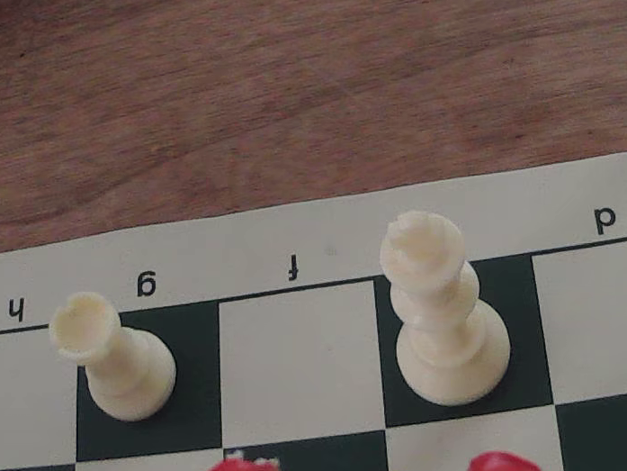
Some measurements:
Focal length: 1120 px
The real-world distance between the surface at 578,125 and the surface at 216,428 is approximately 11.3cm.
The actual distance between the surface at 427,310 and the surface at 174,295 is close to 8.1cm.
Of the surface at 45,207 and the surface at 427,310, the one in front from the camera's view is the surface at 427,310.
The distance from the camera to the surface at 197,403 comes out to 25.3cm.
